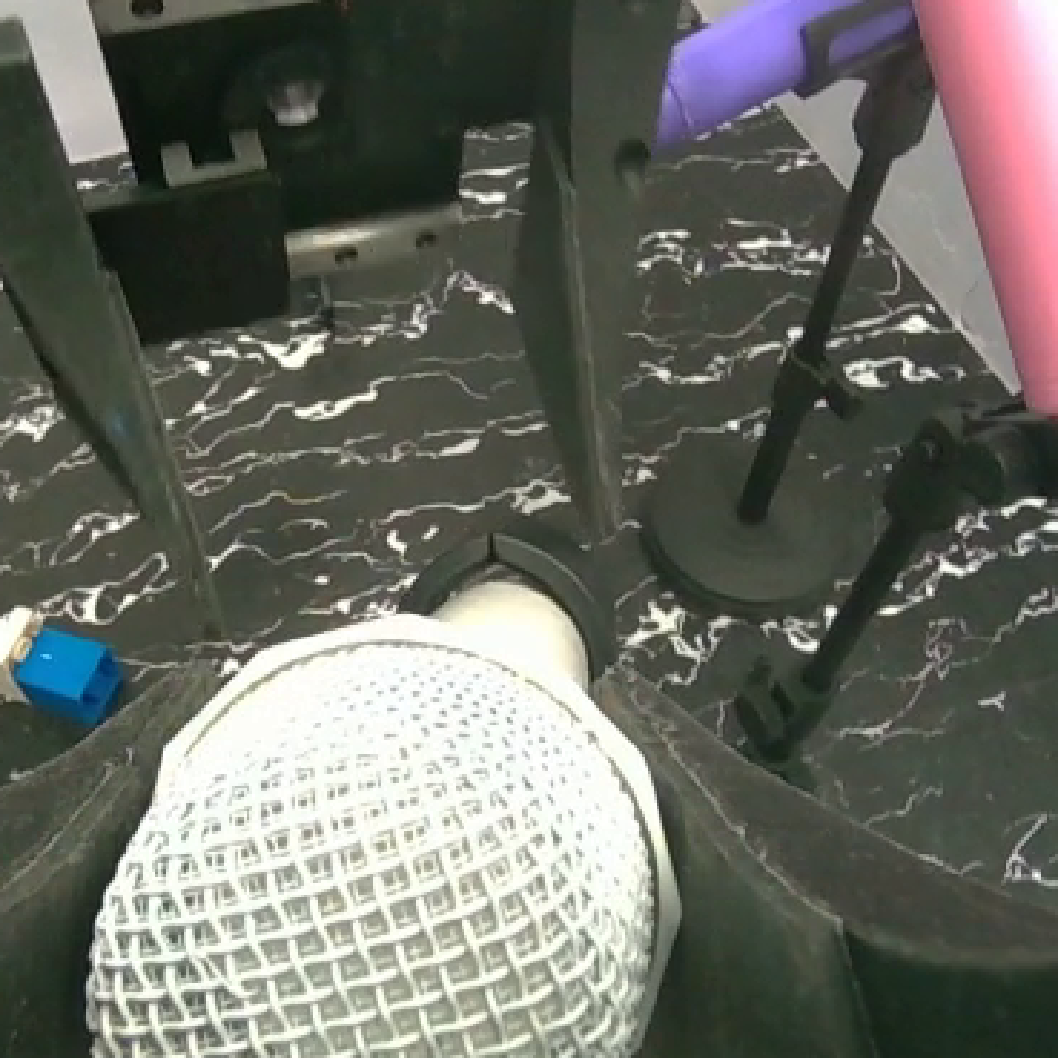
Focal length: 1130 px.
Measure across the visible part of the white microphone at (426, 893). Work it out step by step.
Actual span ≈ 5.0 cm
Opposite edges: (107, 893), (675, 893)
Span in pixels = 675 - 107 = 568 px
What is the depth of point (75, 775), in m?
0.10
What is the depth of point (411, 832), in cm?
8.9
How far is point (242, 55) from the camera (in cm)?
20.8
